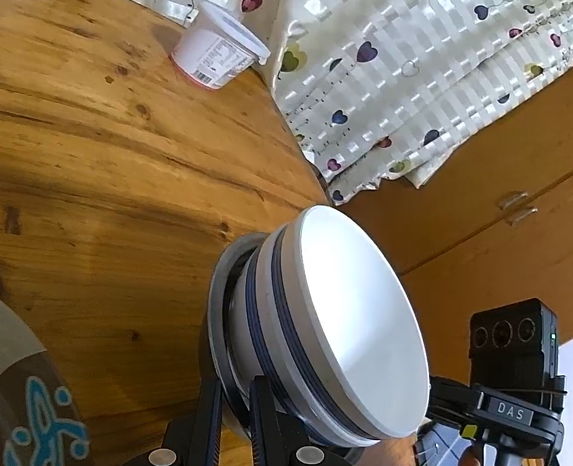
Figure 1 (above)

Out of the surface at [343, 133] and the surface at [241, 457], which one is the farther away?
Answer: The surface at [343, 133].
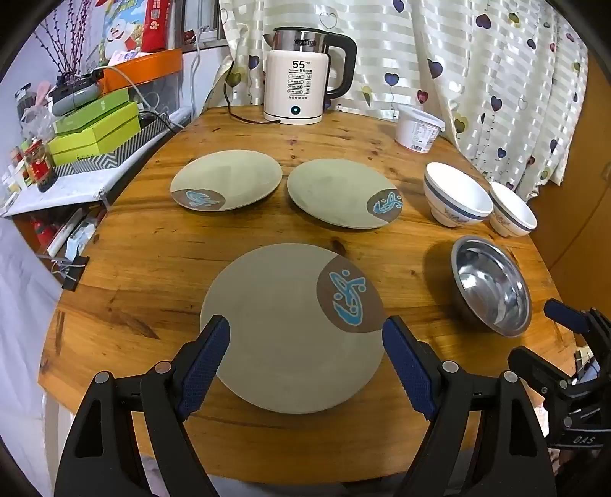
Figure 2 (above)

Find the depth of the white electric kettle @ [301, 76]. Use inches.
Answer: 15.2 in.
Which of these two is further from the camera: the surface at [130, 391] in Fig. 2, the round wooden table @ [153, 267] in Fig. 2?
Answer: The round wooden table @ [153, 267] in Fig. 2.
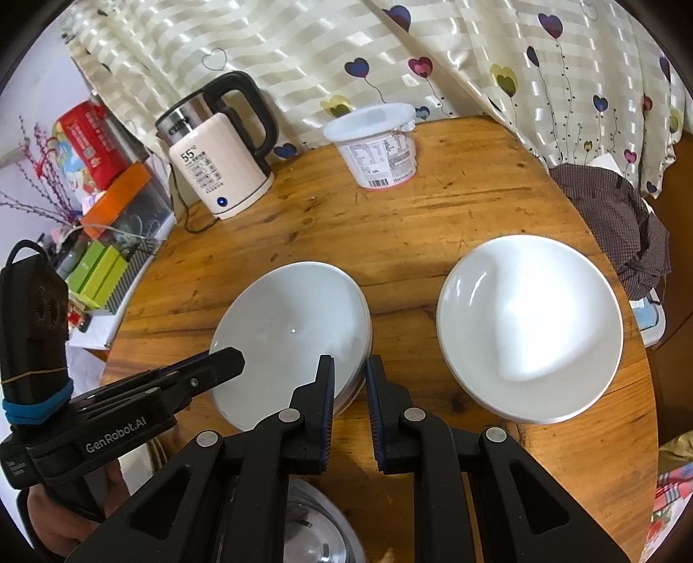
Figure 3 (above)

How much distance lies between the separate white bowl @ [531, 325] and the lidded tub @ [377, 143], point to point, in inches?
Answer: 9.3 in.
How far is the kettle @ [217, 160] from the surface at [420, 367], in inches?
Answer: 16.6 in.
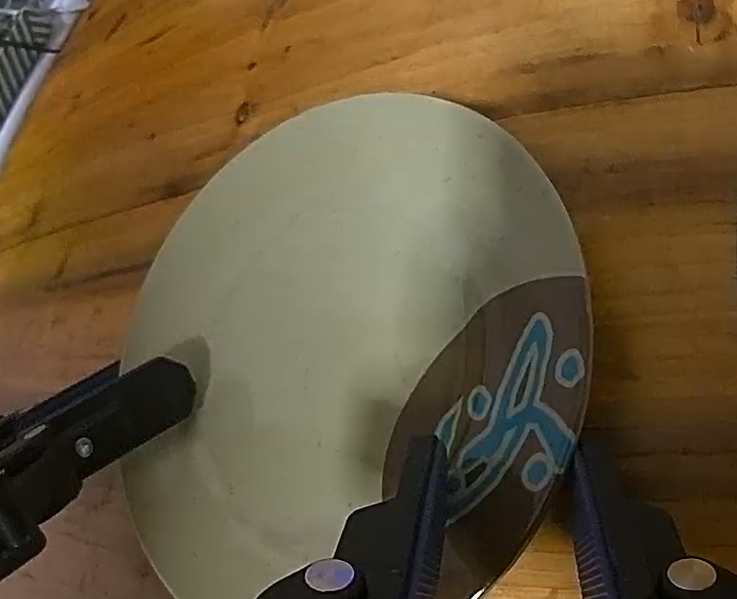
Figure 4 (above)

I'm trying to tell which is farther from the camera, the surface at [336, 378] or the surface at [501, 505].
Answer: The surface at [336, 378].
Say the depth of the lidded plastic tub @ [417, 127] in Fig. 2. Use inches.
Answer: 16.0 in.
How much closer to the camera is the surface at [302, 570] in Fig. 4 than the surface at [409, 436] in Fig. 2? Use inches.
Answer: 1.9 in.
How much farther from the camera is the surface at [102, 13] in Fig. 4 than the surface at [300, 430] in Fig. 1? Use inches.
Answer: 13.1 in.
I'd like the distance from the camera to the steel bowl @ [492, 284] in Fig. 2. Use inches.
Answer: 8.6 in.
